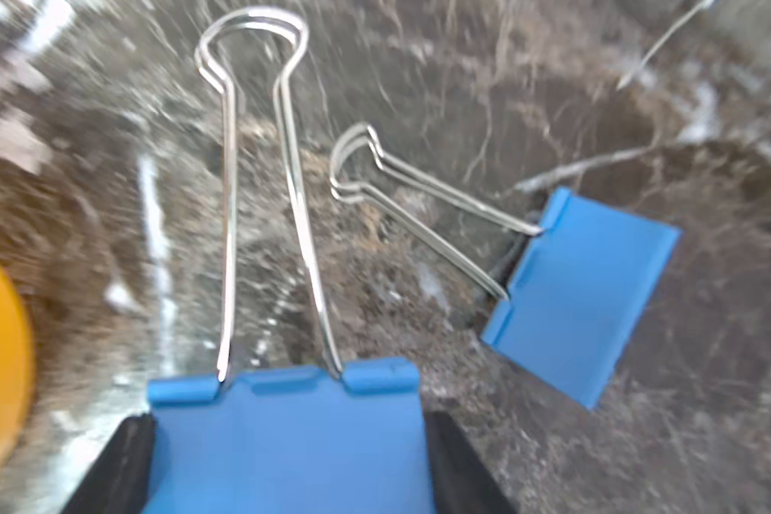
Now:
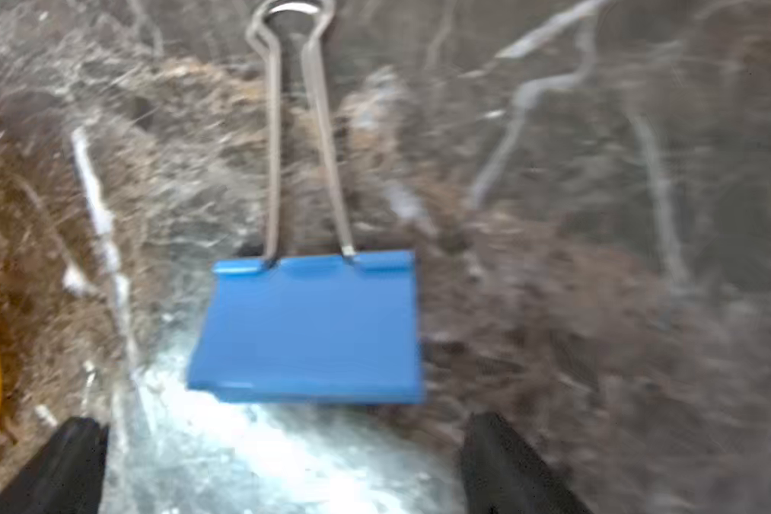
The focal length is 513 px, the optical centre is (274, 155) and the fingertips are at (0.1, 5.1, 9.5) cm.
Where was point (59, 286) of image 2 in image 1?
[101, 299]
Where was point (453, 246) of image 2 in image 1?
[461, 323]
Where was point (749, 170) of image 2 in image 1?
[658, 306]
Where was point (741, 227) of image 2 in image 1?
[648, 343]
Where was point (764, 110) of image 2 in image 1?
[673, 267]
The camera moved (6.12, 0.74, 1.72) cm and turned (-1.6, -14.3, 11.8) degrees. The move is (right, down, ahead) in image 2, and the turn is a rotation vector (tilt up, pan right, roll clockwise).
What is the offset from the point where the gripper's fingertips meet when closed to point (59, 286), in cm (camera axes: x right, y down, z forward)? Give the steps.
Same point in image 1: (101, 299)
Lens distortion: small
With the camera's turn undone = (101, 299) rotated by (1.6, 14.3, -11.8) degrees = (264, 296)
Disparity in x = 264 - 59 = 205 px
Pixels from centre = 264 - 274 = -10 px
Depth = (focal length · move right - pixels from centre · move ahead) / disparity = (513 · 6.12 - (-10) · 1.72) / 205 = (3139.56 - (-17.2)) / 205 = 3156.76 / 205 = 15.4 cm
Right of the camera ≈ -6.5 cm
Down from the camera ≈ 3.7 cm
Offset = (right, down, depth) - fingertips = (-6.5, 3.7, 15.4) - (0.1, 5.1, 9.5) = (-6.6, -1.4, 5.9) cm
Between the fingers? no
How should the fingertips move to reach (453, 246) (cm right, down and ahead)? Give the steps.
Same point in image 1: (461, 323)
Lens distortion: small
With the camera's turn undone = (461, 323) rotated by (1.6, 14.3, -11.8) degrees = (657, 269)
Disparity in x = 657 - 453 = 204 px
Pixels from centre = 657 - 274 = 383 px
Depth = (focal length · move right - pixels from centre · move ahead) / disparity = (513 · 6.12 - 383 · 1.72) / 204 = (3139.56 - 658.76) / 204 = 2480.8 / 204 = 12.2 cm
Right of the camera ≈ 4.3 cm
Down from the camera ≈ 2.0 cm
Offset = (right, down, depth) - fingertips = (4.3, 2.0, 12.2) - (0.1, 5.1, 9.5) = (4.2, -3.1, 2.7) cm
Between the fingers? no
